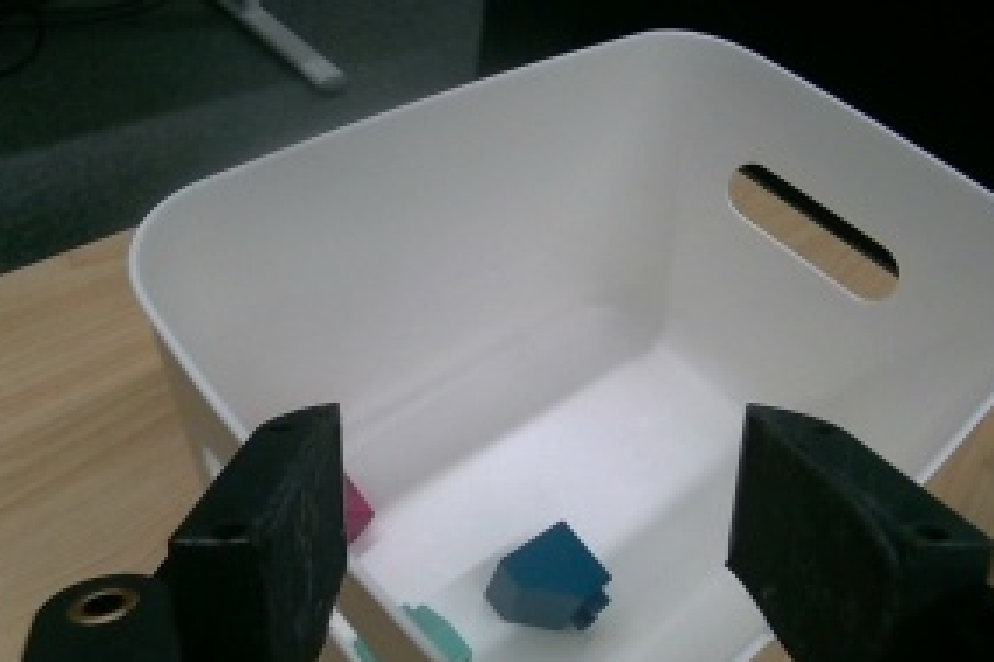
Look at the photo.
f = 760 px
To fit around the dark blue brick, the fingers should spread 41 mm.
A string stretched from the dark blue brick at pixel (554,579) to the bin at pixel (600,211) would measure 177 mm.
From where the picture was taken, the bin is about 354 mm away.
